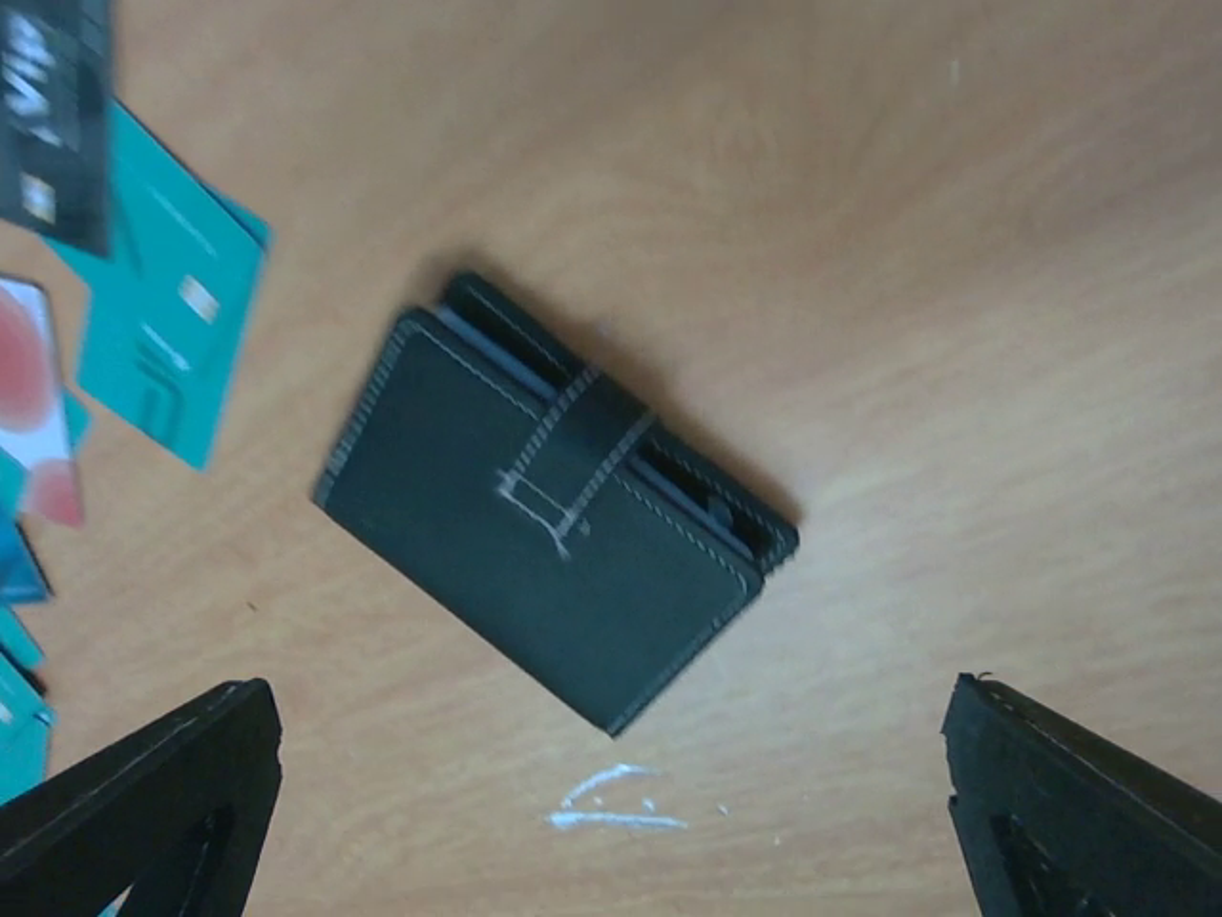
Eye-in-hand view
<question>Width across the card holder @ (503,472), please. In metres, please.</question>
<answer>I'd say 0.102 metres.</answer>
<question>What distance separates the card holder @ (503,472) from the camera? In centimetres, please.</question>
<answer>It's about 17.5 centimetres away.</answer>
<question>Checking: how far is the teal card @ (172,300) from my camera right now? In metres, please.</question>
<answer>0.214 metres, roughly.</answer>
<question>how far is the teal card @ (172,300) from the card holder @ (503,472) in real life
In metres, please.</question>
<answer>Close to 0.118 metres.</answer>
